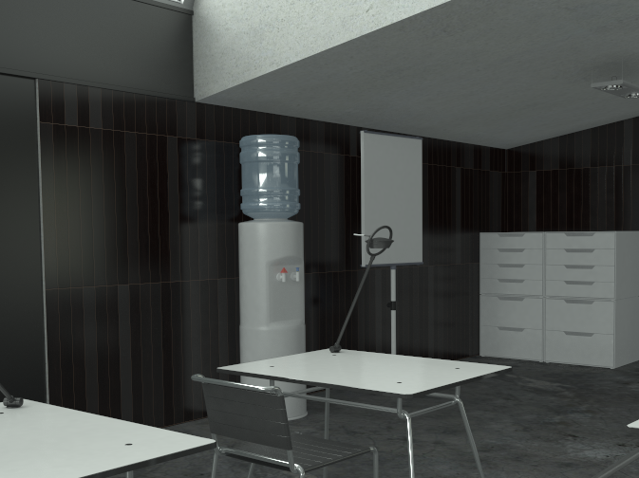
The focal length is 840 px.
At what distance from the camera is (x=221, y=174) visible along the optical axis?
17.8ft

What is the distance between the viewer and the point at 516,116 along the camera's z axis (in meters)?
6.86

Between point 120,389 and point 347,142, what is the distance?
2.64 meters

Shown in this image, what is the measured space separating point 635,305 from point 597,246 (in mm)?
737

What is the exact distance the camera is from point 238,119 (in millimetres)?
5547

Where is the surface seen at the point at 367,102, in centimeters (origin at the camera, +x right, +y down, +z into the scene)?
(33, -93, 583)

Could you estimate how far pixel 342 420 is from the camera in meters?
5.20

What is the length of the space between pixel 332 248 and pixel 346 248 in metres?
0.16

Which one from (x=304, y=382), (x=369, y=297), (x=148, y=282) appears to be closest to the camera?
(x=304, y=382)

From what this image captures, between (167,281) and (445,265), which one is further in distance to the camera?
(445,265)

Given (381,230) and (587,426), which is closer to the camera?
(587,426)

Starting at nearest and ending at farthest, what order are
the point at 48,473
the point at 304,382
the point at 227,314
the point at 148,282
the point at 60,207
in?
the point at 48,473
the point at 304,382
the point at 60,207
the point at 148,282
the point at 227,314

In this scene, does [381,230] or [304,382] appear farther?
[381,230]

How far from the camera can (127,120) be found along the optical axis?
16.0ft

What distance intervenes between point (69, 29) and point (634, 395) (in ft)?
14.4

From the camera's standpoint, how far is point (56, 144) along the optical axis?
451 cm

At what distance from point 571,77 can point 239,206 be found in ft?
8.02

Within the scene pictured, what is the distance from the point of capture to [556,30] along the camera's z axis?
4.77 m

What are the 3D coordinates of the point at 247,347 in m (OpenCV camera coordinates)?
(-0.45, 0.68, 5.23)

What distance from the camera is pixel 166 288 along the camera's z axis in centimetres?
506

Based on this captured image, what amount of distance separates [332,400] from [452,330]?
4.65 metres

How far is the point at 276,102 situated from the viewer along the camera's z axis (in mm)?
5532

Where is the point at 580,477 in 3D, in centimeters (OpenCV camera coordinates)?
(124, 113, 392)
